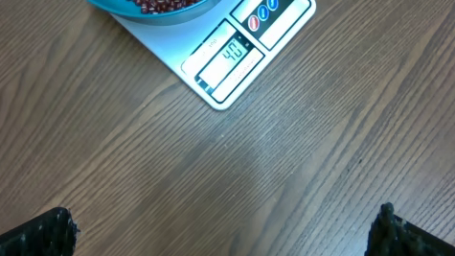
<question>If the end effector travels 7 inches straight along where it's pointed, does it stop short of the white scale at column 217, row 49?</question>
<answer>yep</answer>
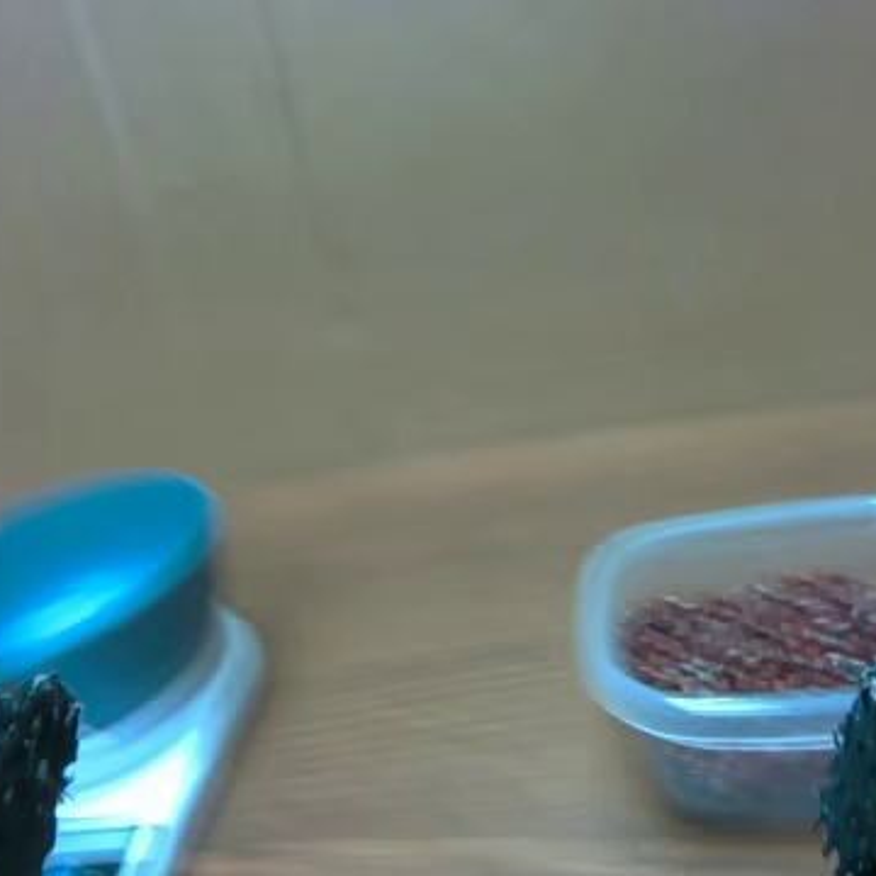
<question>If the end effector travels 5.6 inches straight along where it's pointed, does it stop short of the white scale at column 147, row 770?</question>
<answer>yep</answer>
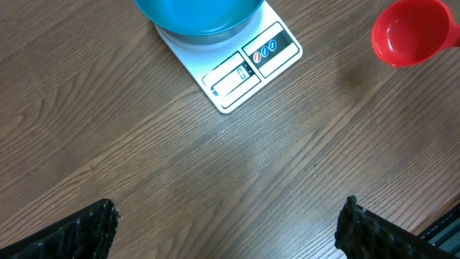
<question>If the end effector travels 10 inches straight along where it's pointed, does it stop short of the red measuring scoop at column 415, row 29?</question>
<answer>nope</answer>
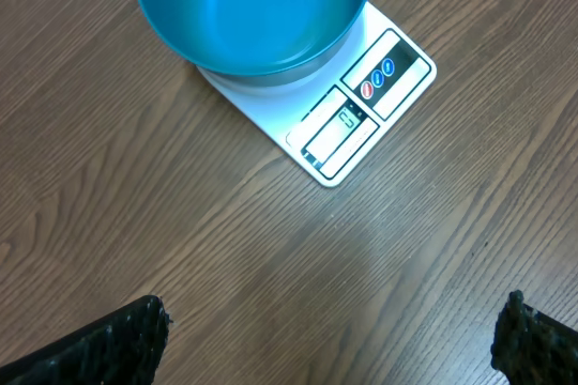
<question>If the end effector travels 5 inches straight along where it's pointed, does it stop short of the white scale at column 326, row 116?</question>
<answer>yep</answer>
